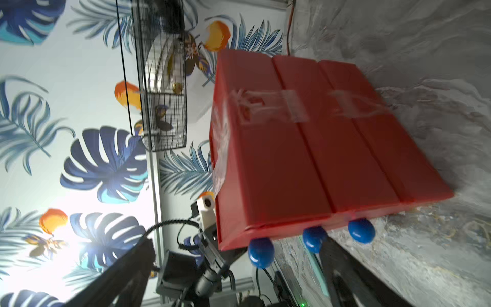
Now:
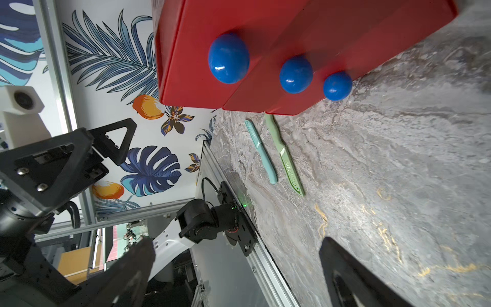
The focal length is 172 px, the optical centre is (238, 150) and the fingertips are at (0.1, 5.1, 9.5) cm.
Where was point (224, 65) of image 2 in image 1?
[257, 259]
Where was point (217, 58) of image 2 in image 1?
[252, 255]
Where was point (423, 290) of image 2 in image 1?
out of view
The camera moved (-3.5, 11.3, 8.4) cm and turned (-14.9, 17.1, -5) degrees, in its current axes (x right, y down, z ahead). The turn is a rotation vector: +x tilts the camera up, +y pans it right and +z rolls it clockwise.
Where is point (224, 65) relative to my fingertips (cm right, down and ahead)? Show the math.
Match in image 1: (257, 259)
Lens distortion: small, but non-square pixels can throw off triangulation
Depth: about 11.9 cm
Right of the camera: about -1.0 cm
Down from the camera: about -5.4 cm
Offset = (right, down, depth) - fingertips = (-1.0, -5.4, 11.9) - (0.1, 5.1, 9.5) = (-1.1, -10.5, 2.4) cm
Between the fingers? no
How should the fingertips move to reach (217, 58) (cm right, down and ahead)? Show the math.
Match in image 1: (252, 255)
Lens distortion: small, but non-square pixels can throw off triangulation
Depth: about 11.9 cm
Right of the camera: about -1.4 cm
Down from the camera: about -5.9 cm
Offset = (right, down, depth) - fingertips = (-1.4, -5.9, 11.9) - (0.1, 5.1, 9.5) = (-1.5, -11.0, 2.4) cm
Between the fingers? no
